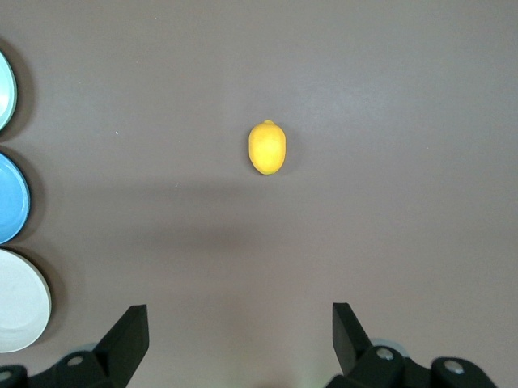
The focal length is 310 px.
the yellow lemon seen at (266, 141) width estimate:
6.1 cm.
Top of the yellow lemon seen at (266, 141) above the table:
5.6 cm.
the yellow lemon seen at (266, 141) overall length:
9.1 cm.
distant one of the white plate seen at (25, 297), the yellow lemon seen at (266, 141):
The white plate.
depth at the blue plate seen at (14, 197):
58.9 cm.
